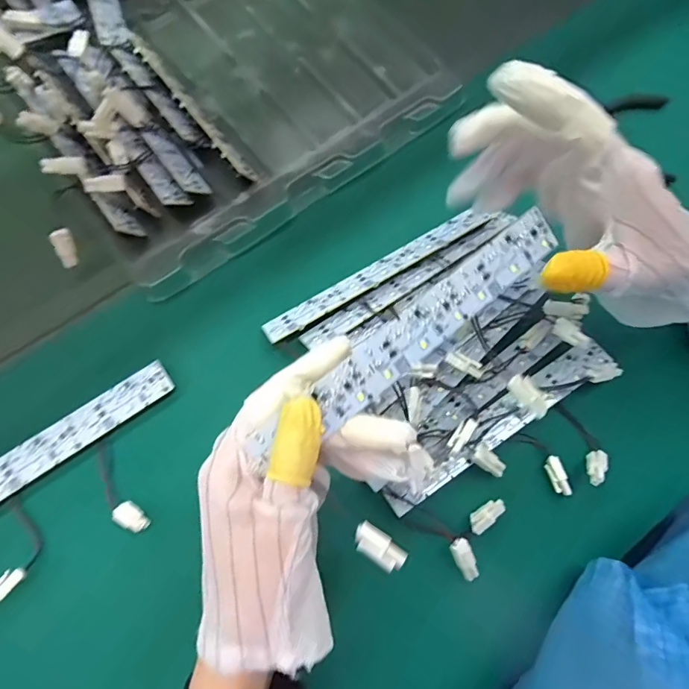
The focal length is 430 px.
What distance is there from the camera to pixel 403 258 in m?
0.328

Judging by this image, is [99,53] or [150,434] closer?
[150,434]

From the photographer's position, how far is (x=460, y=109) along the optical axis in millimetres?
372

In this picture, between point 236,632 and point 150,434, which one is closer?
point 236,632

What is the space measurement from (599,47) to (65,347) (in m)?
0.615

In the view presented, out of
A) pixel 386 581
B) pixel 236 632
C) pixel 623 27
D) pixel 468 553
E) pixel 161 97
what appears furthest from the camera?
pixel 623 27

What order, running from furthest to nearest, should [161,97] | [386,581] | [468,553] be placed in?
[161,97] > [386,581] > [468,553]

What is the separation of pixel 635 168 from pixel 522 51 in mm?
424

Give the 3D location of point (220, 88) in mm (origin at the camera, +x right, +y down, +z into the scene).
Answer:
(-111, -230, 388)

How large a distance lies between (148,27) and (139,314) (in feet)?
0.874

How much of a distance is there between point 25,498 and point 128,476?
60mm

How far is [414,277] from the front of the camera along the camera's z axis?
1.064 ft

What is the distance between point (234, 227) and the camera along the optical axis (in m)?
0.320

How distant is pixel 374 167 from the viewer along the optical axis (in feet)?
1.172

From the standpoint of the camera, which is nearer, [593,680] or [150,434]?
[593,680]

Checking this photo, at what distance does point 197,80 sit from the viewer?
386 millimetres

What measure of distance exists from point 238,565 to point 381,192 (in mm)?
300

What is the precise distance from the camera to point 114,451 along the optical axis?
0.959 ft

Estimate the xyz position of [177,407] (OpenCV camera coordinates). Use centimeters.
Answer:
(-13.1, 4.9, 33.9)

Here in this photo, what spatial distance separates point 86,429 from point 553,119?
321mm

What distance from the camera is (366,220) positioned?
0.368 metres

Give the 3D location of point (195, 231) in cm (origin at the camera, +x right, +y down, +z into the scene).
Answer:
(-11.0, -8.3, 31.8)

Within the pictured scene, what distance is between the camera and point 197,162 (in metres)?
0.349
